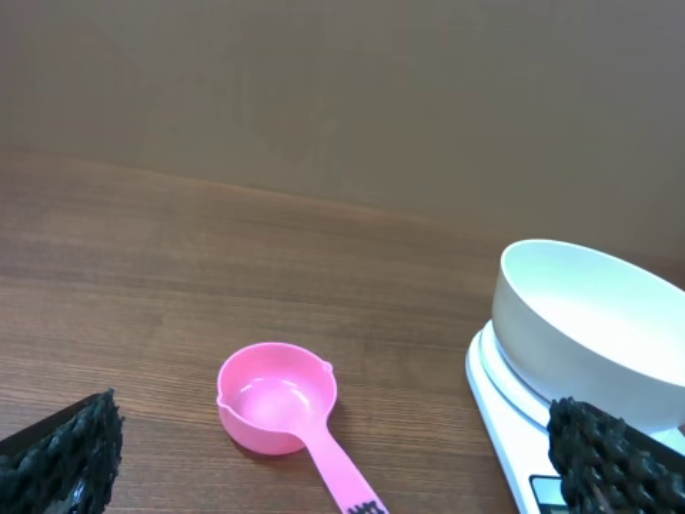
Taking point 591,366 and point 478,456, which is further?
point 478,456

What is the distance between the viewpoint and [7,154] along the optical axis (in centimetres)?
54.1

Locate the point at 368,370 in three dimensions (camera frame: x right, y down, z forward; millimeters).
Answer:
(20, 88, 358)

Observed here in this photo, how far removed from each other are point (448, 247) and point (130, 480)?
16.94 inches

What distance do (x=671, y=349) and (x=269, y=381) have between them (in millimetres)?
305

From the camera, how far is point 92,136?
57.2 cm

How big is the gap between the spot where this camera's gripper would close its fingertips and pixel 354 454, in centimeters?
21.5

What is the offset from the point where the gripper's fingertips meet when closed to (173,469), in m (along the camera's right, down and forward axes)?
(-0.094, 0.084, 0.162)

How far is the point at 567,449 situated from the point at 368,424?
23.2 centimetres

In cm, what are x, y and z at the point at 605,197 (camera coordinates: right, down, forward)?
(36.7, -8.3, 63.9)

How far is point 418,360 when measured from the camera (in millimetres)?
381

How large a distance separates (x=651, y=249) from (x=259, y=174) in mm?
587

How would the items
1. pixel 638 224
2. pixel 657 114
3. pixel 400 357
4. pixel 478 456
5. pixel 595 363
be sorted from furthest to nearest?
1. pixel 638 224
2. pixel 657 114
3. pixel 400 357
4. pixel 478 456
5. pixel 595 363

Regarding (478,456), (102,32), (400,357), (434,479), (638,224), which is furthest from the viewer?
(638,224)

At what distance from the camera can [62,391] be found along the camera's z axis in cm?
28.4

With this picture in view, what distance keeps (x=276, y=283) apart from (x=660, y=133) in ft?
1.760

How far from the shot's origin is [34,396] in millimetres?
277

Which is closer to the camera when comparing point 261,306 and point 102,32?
point 261,306

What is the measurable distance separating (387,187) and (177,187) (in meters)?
0.267

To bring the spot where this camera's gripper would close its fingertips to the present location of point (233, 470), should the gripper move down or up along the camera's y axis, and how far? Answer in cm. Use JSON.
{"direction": "down", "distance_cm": 8.8}

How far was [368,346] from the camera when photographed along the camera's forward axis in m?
0.384

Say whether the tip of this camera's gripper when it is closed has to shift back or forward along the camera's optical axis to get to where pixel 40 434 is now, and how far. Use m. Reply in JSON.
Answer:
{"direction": "back", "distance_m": 0.021}

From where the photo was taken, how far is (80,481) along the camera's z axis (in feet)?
0.273

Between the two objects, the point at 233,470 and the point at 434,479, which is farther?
the point at 434,479

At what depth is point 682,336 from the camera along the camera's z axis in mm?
345

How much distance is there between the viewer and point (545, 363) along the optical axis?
0.286 metres

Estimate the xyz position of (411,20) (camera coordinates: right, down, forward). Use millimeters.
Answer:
(78, -266, 519)
